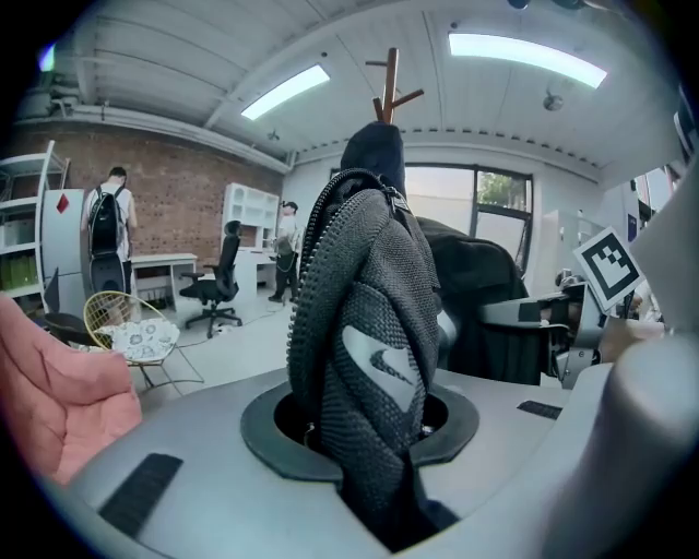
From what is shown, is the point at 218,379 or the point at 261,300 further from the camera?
the point at 261,300

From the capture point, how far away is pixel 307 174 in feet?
9.925

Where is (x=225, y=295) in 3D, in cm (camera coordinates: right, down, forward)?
(-132.4, 16.4, 145.2)

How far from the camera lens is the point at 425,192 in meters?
2.391

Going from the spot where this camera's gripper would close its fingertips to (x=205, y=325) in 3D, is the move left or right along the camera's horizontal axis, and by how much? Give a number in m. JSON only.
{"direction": "left", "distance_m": 1.688}

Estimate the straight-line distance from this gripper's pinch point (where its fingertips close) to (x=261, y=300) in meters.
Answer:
2.855

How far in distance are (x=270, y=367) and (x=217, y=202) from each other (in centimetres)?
275.6

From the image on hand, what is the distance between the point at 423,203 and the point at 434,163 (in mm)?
728

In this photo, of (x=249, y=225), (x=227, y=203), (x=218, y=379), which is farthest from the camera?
(x=249, y=225)

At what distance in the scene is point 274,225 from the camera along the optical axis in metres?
3.107

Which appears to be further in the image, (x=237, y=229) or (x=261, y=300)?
(x=261, y=300)

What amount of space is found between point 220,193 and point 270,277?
6.028ft

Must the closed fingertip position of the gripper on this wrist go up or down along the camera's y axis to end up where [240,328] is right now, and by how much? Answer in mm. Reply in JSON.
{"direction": "down", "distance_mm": 502}

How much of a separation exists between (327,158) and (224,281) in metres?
2.871

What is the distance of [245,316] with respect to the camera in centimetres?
191.5

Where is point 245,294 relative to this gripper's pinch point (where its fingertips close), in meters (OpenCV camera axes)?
(-1.803, 0.192, 2.329)

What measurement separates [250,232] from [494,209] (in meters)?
4.174

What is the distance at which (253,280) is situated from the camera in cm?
255.1

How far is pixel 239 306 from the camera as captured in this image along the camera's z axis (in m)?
2.159

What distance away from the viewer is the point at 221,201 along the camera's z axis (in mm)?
2205

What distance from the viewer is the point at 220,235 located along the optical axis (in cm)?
235.8

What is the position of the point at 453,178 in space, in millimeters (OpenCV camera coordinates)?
(1596, -1617, 2156)

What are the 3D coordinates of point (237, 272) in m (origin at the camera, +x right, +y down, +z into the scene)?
(-1.799, -0.110, 2.248)

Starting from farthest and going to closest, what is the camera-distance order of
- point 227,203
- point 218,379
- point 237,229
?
1. point 227,203
2. point 237,229
3. point 218,379

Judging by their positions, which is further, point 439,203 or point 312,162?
point 312,162

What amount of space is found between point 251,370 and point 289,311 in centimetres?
123.6

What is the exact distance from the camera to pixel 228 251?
140.7 centimetres
